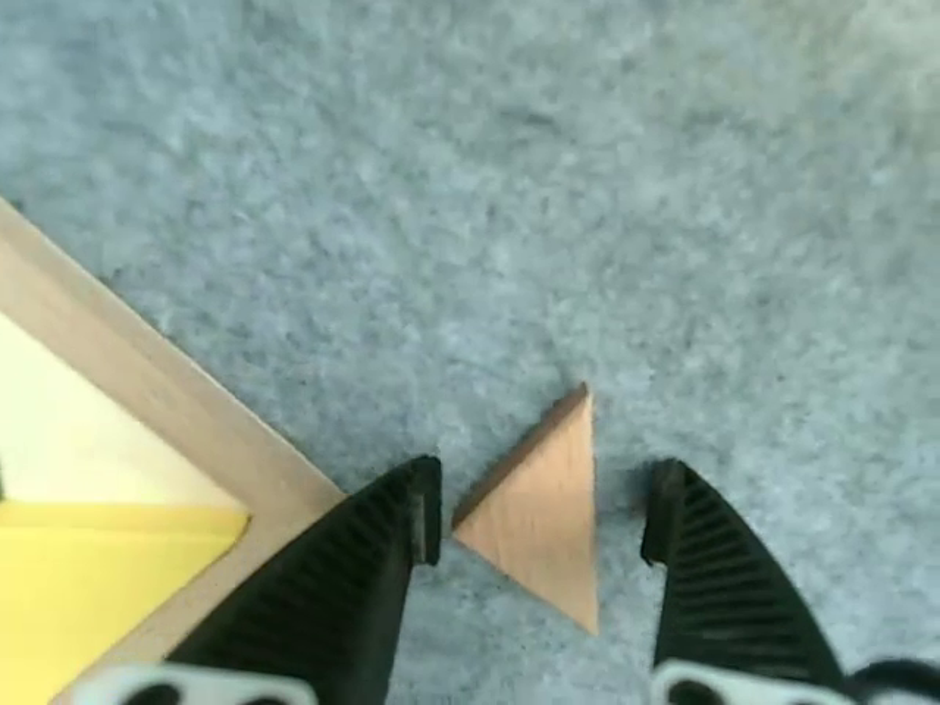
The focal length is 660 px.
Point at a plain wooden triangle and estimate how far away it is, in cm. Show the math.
Position in the image: (547, 507)
Edges: (455, 512), (595, 509)
Size in the image = √((595 − 455)² + (512 − 509)²) = 140 px
Real size ≈ 2.4 cm
Distance from the camera = focal length × real size ÷ size in the image = 660 × 2.4 ÷ 140 = 11.3 cm
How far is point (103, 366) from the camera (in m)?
0.10
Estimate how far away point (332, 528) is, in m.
0.10
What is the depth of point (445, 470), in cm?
11.8
